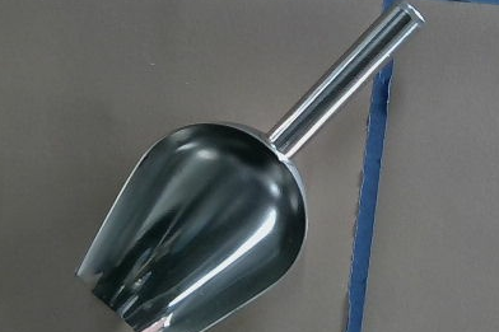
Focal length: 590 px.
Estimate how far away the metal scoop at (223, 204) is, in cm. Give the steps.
Real size ≈ 23.6 cm
Edges: (116, 312), (417, 11)
Size in pixels = √((417 - 116)² + (312 - 11)²) = 426 px
Depth = focal length × real size / size in pixels = 590 × 23.6 / 426 = 32.7 cm
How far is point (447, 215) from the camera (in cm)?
33.9
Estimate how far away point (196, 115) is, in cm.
34.6
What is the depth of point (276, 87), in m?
0.341
